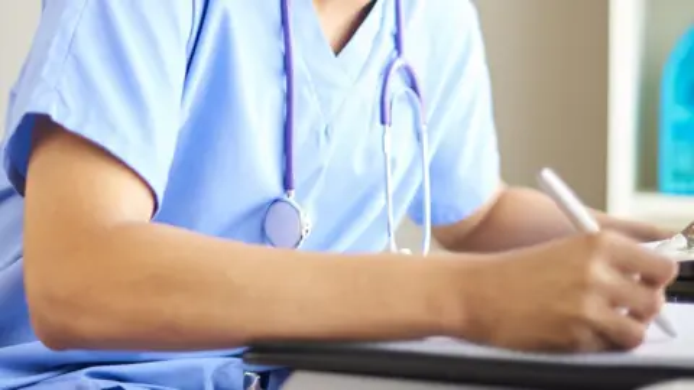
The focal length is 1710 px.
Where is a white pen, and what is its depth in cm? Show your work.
Location: (581, 218)
Opposite edges: (542, 169), (675, 335)
Size in the image = sqrt((675 - 542)**2 + (335 - 169)**2) = 213 px
True size ~ 13.4 cm
Depth = focal length * true size / size in the image = 1710 * 13.4 / 213 = 107.6 cm
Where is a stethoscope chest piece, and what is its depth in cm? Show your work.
Location: (285, 224)
Opposite edges: (279, 198), (291, 247)
Size in the image = sqrt((291 - 279)**2 + (247 - 198)**2) = 50 px
True size ~ 4.0 cm
Depth = focal length * true size / size in the image = 1710 * 4.0 / 50 = 136.8 cm
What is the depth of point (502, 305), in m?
1.028
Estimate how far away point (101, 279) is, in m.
1.091
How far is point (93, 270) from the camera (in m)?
1.096
